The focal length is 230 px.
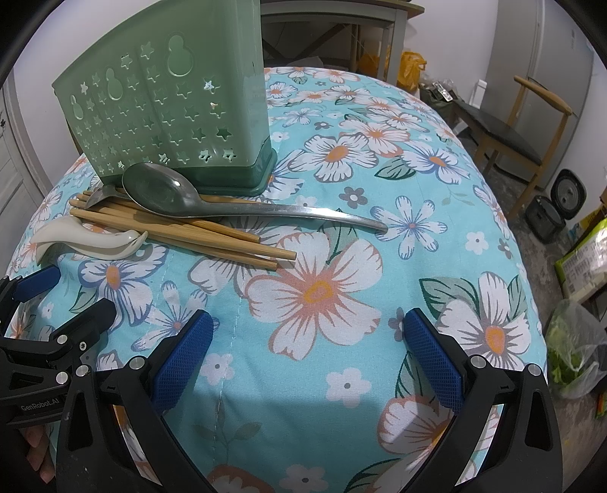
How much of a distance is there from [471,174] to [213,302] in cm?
22.6

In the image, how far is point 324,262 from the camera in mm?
119

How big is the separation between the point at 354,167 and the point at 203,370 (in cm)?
15.7

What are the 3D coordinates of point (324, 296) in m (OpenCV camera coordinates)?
(0.007, 0.022, 0.109)

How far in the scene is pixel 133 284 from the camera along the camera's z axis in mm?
105

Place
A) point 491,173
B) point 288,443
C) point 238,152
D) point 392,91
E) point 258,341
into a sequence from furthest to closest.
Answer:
point 491,173 > point 392,91 > point 238,152 > point 258,341 > point 288,443

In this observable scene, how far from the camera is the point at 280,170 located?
16.7 cm

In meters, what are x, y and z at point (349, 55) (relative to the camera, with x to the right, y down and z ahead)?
(0.247, -1.234, 1.089)

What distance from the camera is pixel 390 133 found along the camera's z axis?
19.6cm

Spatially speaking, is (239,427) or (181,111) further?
(181,111)

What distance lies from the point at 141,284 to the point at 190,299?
0.114 ft

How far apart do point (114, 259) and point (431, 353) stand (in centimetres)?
18.4

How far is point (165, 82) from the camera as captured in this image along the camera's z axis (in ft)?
0.281

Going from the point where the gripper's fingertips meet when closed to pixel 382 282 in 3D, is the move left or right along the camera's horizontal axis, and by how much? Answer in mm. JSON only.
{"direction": "right", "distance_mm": 35}

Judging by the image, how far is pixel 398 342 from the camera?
0.310ft

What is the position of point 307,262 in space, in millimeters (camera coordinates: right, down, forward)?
(-2, 7, 119)

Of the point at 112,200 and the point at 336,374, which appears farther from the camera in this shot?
the point at 112,200

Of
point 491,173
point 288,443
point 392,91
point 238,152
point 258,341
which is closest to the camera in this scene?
point 288,443

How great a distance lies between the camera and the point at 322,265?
0.118 meters

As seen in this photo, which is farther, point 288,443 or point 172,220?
point 172,220

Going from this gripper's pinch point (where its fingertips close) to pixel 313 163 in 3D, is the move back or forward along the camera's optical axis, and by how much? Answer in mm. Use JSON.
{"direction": "forward", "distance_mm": 38}

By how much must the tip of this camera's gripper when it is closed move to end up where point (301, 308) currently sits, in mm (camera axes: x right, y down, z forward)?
(-5, -9, -24)

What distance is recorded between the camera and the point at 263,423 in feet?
0.239

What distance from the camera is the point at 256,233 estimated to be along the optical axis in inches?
5.18

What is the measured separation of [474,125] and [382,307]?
86.0cm

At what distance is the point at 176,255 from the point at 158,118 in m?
0.088

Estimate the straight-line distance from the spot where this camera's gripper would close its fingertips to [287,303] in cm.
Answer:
2.8
